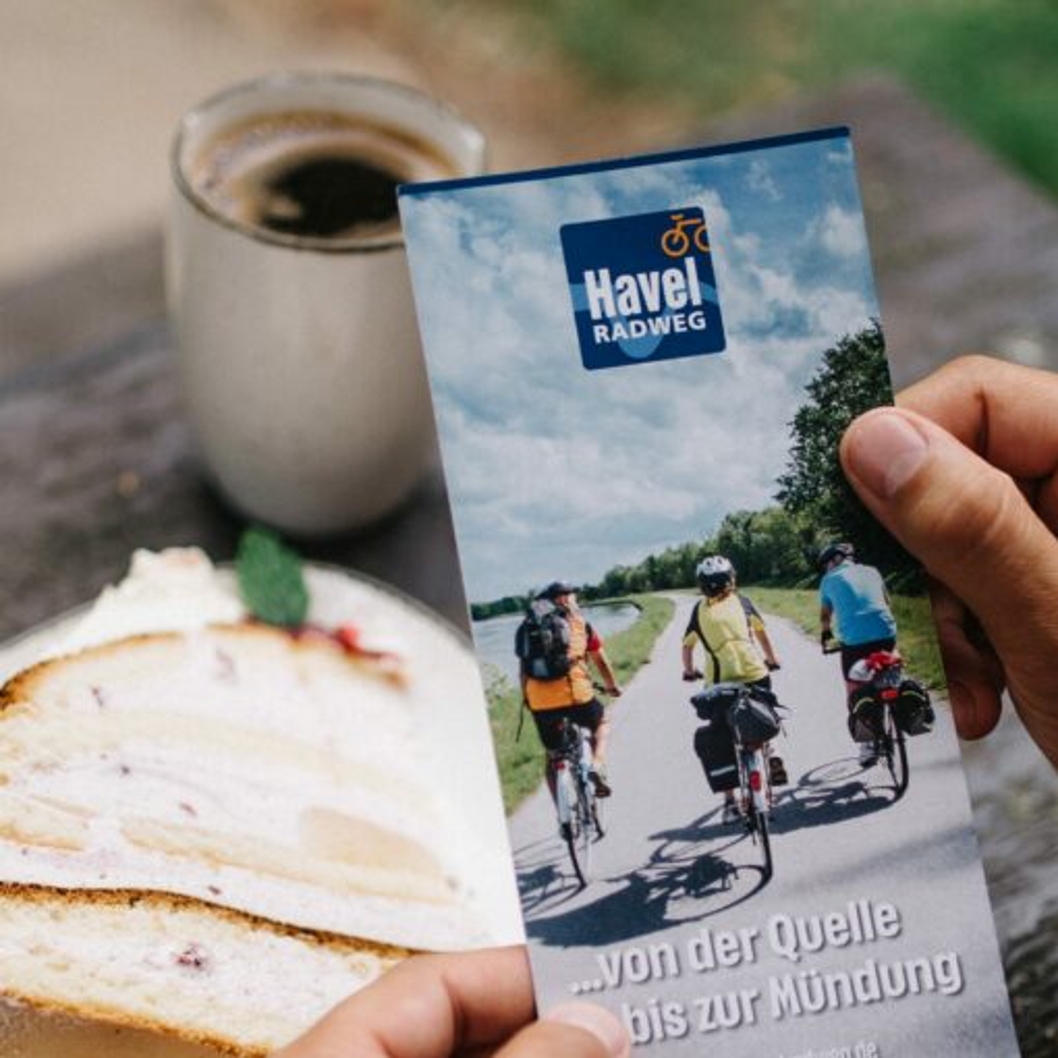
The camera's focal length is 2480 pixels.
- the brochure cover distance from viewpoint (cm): 50
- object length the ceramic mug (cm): 12
